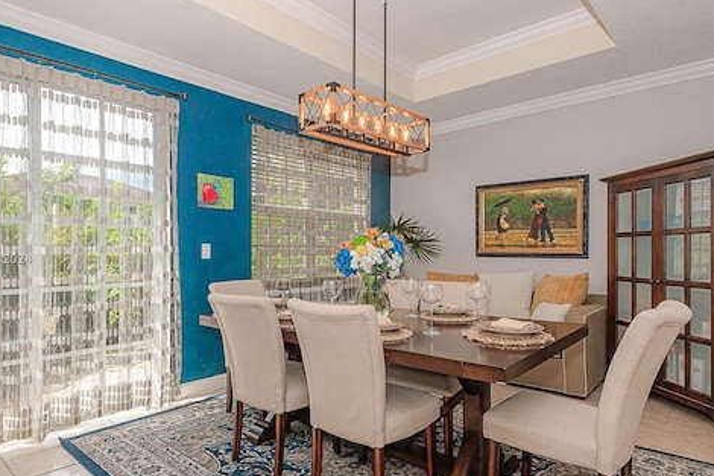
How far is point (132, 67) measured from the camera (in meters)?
3.41

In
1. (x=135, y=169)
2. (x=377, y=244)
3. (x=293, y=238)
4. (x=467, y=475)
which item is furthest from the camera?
(x=293, y=238)

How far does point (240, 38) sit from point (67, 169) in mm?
1451

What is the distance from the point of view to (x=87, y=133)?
3.06 m

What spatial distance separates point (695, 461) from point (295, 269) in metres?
3.30

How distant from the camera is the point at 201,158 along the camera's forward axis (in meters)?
3.82

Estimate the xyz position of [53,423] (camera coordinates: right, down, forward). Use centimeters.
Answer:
(-197, 120, 283)

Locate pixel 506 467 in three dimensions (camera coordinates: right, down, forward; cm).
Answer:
(77, 119, 243)

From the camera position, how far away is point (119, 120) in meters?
3.24

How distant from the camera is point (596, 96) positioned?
4433 millimetres

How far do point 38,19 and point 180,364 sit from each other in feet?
8.30

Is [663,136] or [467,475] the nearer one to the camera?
[467,475]

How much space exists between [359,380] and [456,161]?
3.88 m

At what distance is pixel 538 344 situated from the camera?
79.8 inches

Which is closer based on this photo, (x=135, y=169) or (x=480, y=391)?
(x=480, y=391)

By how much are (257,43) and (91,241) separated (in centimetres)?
178

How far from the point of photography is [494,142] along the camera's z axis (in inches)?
200

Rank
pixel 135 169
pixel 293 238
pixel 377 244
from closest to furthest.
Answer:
1. pixel 377 244
2. pixel 135 169
3. pixel 293 238

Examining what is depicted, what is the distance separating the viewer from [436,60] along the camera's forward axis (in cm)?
446

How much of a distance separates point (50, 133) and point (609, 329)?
4.50 metres

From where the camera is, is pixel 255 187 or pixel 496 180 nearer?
pixel 255 187

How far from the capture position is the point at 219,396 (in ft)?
12.0

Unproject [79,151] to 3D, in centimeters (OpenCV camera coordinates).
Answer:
(-185, -57, 301)
